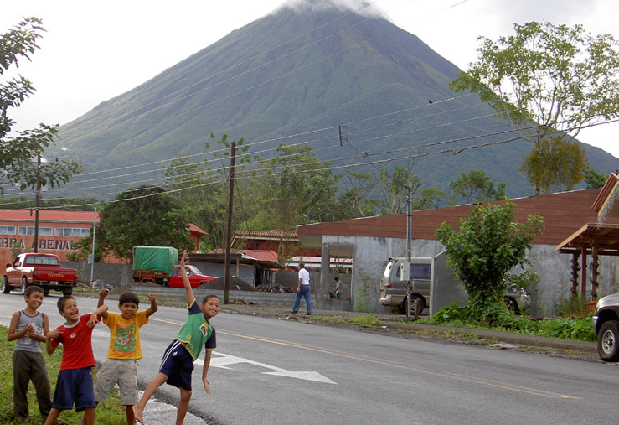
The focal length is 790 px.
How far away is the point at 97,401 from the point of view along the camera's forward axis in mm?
7058

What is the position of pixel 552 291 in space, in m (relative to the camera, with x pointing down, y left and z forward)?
(3.04, -9.36, 30.86)

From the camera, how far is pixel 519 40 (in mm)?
43154

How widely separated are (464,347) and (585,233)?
7691 millimetres

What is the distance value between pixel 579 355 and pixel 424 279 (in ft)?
36.4

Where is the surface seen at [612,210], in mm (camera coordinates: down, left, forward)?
(-45, -8309, 22008)

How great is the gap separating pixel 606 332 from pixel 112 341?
10.3m

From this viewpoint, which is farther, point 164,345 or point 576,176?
point 576,176

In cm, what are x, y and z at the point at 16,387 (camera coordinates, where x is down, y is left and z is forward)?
(170, 285, 763)

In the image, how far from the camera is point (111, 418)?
825cm

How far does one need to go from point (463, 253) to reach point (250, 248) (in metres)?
47.8

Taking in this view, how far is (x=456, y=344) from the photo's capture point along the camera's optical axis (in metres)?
18.6

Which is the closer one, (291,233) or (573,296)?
(573,296)

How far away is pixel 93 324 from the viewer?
6838 mm

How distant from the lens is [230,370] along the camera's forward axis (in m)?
11.9

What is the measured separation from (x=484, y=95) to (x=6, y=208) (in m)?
41.1

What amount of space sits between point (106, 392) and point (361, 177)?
67651 mm

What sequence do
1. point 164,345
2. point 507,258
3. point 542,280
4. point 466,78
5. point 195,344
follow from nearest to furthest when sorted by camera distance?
point 195,344 → point 164,345 → point 507,258 → point 542,280 → point 466,78

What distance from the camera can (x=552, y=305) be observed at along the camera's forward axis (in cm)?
3078

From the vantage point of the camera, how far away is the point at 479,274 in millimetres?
23276

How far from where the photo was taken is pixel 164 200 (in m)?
50.9

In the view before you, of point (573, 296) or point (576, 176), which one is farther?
point (576, 176)

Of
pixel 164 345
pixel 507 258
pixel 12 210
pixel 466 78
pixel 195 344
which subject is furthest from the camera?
pixel 12 210
